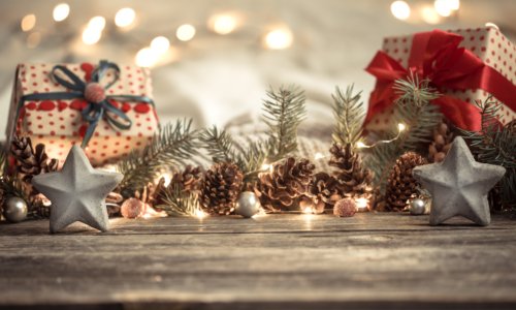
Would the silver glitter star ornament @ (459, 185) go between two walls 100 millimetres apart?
yes
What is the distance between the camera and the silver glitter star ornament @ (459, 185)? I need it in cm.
roughly 72.4 centimetres
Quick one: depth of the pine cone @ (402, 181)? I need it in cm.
roughly 81.7 centimetres
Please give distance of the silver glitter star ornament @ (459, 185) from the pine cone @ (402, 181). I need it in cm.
roughly 9.9 centimetres
